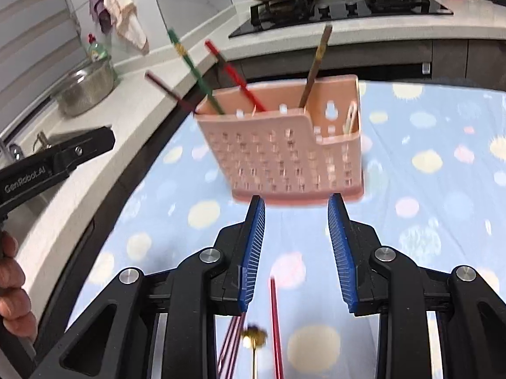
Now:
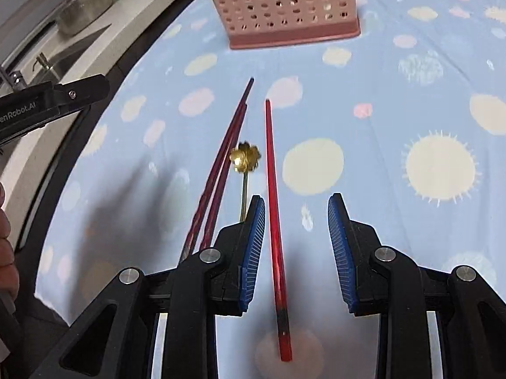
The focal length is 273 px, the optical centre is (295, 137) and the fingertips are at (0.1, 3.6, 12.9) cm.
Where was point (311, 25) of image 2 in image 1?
[315, 192]
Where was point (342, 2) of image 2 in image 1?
[348, 171]
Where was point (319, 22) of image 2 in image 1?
[323, 190]
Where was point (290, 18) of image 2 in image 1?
[294, 184]
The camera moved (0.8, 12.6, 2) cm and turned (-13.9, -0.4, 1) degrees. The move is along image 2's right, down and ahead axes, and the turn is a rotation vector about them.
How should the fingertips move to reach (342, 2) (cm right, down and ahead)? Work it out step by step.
Match in image 1: (348, 171)
Lens distortion: too large to triangulate
Estimated depth ≈ 30.0 cm
Right of the camera ≈ 5.7 cm
Down from the camera ≈ -16.4 cm
Offset = (right, down, depth) − fingertips = (5.7, -16.4, 30.0) − (0.1, 3.6, 12.9) = (5.6, -20.0, 17.1) cm
Between the fingers? no
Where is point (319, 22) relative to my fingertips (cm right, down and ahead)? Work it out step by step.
Match in image 1: (323, 190)
Lens distortion: too large to triangulate
Estimated depth ≈ 32.1 cm
Right of the camera ≈ 3.0 cm
Down from the camera ≈ -14.4 cm
Offset = (right, down, depth) − fingertips = (3.0, -14.4, 32.1) − (0.1, 3.6, 12.9) = (2.9, -18.0, 19.2) cm
Between the fingers? no
